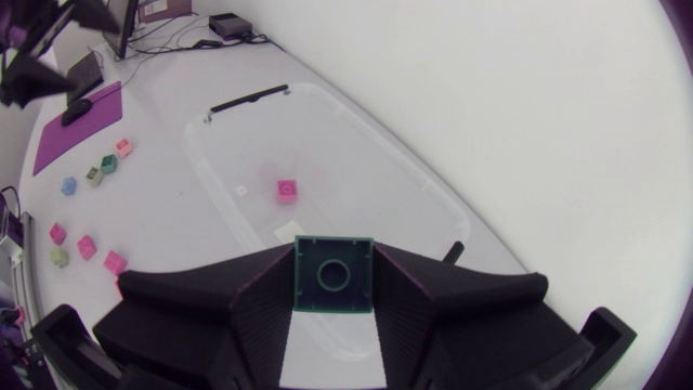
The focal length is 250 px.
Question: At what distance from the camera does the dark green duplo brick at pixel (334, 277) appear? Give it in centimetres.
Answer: 9 centimetres.

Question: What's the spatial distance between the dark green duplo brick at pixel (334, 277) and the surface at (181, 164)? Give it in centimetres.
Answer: 43 centimetres.

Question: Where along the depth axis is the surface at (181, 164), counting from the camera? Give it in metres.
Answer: 0.40 metres.

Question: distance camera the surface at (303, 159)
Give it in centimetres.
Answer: 39 centimetres.

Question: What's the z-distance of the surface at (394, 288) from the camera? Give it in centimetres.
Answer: 7 centimetres.

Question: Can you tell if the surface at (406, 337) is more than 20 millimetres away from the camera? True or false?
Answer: True.

